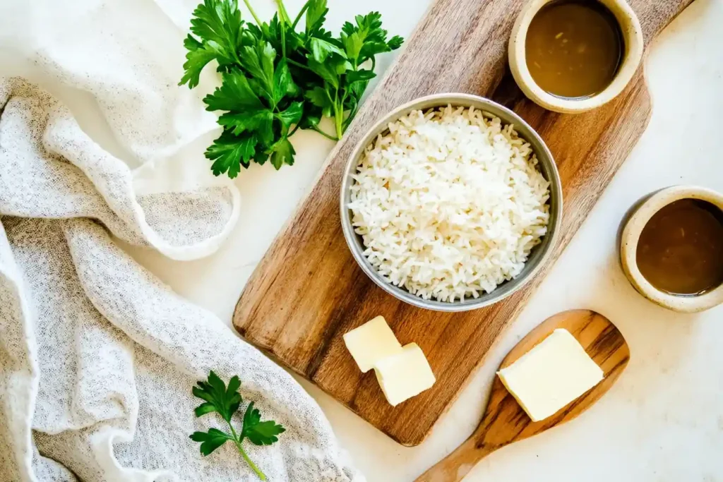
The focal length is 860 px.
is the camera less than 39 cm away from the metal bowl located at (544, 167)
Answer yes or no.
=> no
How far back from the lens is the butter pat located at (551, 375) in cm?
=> 56.7
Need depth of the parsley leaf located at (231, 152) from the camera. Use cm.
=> 55.5
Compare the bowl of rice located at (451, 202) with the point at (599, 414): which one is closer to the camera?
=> bowl of rice located at (451, 202)
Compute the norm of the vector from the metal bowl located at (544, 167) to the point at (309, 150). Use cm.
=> 15.9
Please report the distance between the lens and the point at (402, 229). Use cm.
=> 53.1
